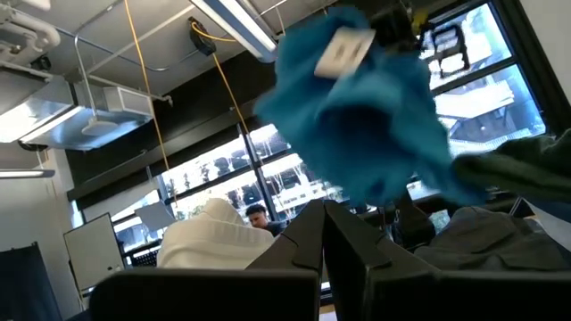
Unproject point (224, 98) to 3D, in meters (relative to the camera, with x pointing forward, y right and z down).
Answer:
(3.471, -0.766, -0.784)

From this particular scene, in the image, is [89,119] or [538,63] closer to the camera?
[538,63]

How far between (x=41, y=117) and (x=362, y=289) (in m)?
3.89

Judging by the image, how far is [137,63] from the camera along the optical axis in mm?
3039

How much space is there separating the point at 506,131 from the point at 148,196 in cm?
420.6

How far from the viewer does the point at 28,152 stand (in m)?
3.63

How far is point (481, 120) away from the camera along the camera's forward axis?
291.8 cm

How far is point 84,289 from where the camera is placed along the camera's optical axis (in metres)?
3.61

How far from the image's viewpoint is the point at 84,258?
11.863ft

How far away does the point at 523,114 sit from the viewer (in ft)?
9.20

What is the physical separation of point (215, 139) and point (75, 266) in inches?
95.38

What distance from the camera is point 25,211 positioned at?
356.4 cm

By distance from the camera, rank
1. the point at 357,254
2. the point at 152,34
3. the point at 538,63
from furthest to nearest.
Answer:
the point at 152,34 → the point at 538,63 → the point at 357,254

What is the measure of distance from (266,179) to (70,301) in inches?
115.80

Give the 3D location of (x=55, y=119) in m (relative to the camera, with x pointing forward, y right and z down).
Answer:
(2.993, -2.438, -0.468)

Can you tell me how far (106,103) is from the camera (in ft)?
10.18

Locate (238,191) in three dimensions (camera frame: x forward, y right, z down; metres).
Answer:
(3.536, -0.604, 0.339)

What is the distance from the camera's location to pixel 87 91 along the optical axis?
2.96 meters

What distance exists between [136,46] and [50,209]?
8.546ft

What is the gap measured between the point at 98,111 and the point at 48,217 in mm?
1848

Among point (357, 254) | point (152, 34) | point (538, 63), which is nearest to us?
point (357, 254)

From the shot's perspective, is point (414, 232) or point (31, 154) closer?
point (414, 232)

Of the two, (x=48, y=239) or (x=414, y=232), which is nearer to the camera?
(x=414, y=232)
